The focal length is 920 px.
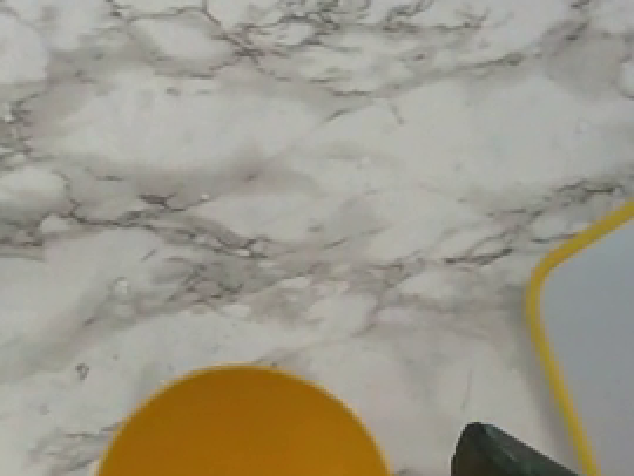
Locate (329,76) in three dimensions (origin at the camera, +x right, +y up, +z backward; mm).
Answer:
(5, 81, -478)

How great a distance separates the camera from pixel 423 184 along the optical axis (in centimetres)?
45.3

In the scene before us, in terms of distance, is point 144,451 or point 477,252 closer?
point 144,451

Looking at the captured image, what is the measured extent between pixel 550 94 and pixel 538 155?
34 millimetres

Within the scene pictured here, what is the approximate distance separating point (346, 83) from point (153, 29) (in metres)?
0.11

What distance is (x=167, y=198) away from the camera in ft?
1.50

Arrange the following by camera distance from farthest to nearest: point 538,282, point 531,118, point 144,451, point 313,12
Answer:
point 313,12 → point 531,118 → point 538,282 → point 144,451

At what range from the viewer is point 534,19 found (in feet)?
1.59

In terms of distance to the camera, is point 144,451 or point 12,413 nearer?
point 144,451

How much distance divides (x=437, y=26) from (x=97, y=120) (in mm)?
180

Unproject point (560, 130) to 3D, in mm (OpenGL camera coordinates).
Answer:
(115, 50, -460)

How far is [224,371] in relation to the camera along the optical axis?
25.3 cm

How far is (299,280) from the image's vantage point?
1.434 ft

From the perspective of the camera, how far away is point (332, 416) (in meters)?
0.25

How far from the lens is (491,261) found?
0.44m

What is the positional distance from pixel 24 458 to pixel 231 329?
0.11 m

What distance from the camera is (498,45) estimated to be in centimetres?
47.9

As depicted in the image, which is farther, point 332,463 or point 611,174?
point 611,174

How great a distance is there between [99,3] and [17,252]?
5.82 inches

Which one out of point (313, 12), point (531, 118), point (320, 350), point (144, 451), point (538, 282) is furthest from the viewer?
point (313, 12)

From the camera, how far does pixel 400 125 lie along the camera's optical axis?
46.5 centimetres

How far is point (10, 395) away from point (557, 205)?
0.27 meters

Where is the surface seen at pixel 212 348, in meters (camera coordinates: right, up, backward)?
(-0.049, -0.052, -0.426)
